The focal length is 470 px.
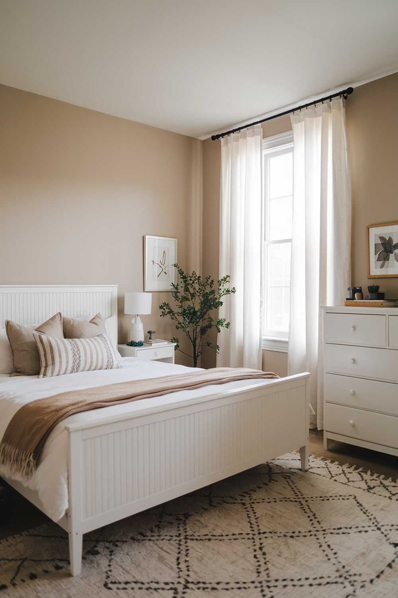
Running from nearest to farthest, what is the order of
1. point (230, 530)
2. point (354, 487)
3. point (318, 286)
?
point (230, 530) → point (354, 487) → point (318, 286)

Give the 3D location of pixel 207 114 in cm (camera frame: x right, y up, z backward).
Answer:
(8, 176, -453)

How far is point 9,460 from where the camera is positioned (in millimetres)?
2307

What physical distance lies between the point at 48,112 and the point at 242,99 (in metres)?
1.68

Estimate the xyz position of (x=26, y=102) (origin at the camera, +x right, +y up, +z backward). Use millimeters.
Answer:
(-1426, 1624, -3930)

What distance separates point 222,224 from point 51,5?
261 centimetres

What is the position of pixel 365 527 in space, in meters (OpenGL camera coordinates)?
(0.84, -1.15, -2.38)

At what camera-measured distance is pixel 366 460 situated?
10.9 feet

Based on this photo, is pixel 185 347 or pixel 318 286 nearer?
pixel 318 286

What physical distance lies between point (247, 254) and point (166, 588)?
3.22m

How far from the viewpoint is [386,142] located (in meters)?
3.65

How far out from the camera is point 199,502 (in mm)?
2650

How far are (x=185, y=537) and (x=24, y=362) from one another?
64.6 inches

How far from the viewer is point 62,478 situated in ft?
6.44

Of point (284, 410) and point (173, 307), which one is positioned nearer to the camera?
point (284, 410)

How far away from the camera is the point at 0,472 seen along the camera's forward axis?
2.43 m

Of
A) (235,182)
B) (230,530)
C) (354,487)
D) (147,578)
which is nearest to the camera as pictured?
(147,578)

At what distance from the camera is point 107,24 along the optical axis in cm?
296

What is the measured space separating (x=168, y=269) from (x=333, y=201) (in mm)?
1878

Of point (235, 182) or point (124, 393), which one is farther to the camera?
point (235, 182)

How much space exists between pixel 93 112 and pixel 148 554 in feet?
12.2

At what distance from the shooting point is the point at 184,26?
2.99 meters

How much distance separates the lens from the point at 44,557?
83.0 inches
